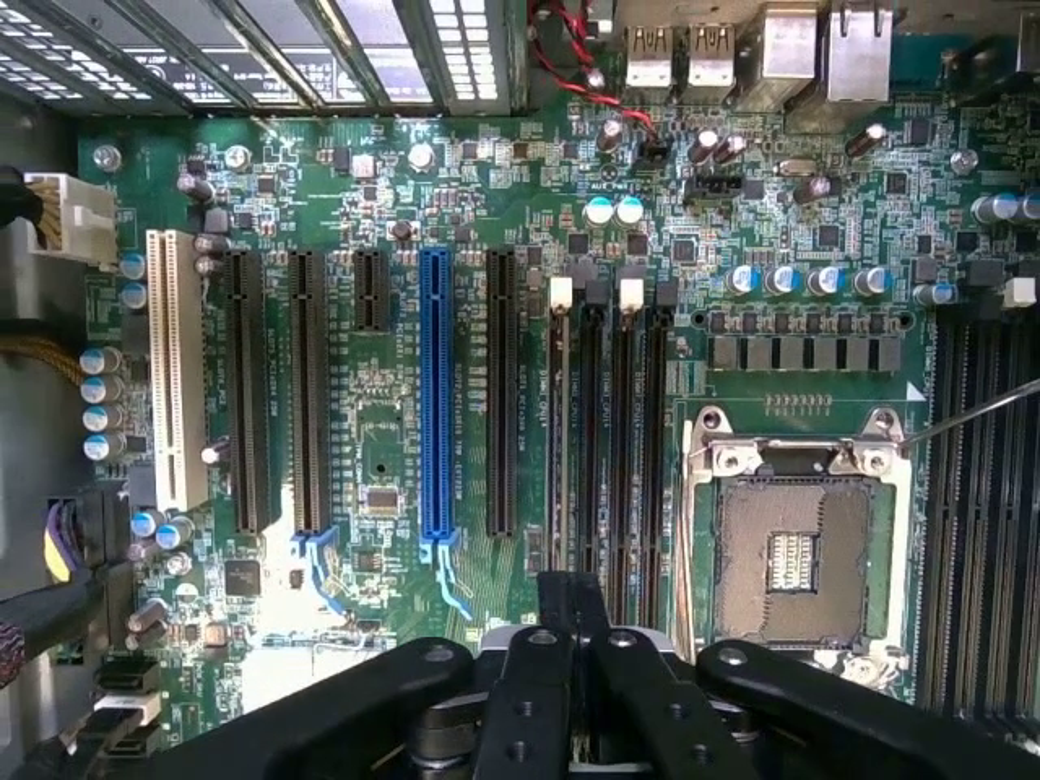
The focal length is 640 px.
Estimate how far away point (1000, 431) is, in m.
0.205
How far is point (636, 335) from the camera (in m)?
0.202
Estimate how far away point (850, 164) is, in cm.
19.9
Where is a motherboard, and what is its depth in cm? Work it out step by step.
Position in the image: (434, 361)
Endpoints: (91, 434), (930, 397)
Apparent span = sqrt((930 - 91)^2 + (434 - 397)^2) = 840 px
Actual span ≈ 27.3 cm
Distance = focal length * actual span / apparent span = 640 * 27.3 / 840 = 20.8 cm
